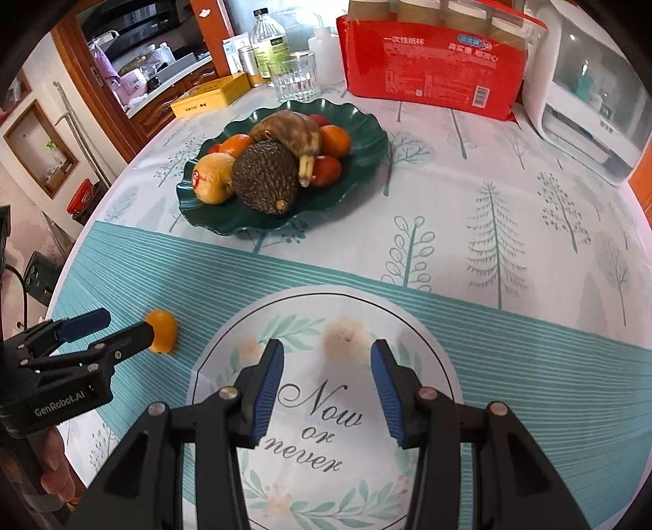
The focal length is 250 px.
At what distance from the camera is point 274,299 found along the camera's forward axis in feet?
0.618

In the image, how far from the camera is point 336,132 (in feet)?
0.722

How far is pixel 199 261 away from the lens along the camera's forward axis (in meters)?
0.217

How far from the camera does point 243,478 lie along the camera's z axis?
13.0 cm

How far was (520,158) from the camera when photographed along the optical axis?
9.02 inches

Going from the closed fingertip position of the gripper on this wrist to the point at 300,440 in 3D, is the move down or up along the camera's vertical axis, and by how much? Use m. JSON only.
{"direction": "down", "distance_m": 0.070}

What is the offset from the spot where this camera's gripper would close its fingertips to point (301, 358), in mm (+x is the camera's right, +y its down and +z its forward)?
(-19, 17, 37)

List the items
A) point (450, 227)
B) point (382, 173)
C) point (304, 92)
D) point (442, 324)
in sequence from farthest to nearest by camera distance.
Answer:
point (304, 92) > point (382, 173) > point (450, 227) > point (442, 324)

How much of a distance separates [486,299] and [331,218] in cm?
14.7

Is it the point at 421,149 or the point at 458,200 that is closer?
the point at 458,200

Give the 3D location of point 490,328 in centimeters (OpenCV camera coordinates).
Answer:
(12.2, 3.6, 15.4)

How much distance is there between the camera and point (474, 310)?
163mm

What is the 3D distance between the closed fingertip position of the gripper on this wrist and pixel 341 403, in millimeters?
49

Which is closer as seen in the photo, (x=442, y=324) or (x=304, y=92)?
(x=442, y=324)

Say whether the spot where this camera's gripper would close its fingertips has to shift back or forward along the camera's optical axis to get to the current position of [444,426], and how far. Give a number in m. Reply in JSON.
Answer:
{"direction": "back", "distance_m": 0.069}

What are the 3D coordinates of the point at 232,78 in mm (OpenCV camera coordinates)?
(-208, -443, 381)

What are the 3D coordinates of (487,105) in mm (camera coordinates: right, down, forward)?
(253, -277, 258)

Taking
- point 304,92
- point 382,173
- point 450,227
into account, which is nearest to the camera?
point 450,227

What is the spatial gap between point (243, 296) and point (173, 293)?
0.264 ft

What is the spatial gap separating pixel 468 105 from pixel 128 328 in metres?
0.494

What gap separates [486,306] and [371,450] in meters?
0.133

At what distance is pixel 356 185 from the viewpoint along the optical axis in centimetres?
19.4

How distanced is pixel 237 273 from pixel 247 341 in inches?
2.40

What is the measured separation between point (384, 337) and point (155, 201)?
340mm

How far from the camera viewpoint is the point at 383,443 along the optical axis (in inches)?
5.25

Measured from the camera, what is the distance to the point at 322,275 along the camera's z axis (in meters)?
0.192

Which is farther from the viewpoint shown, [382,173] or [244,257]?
[382,173]
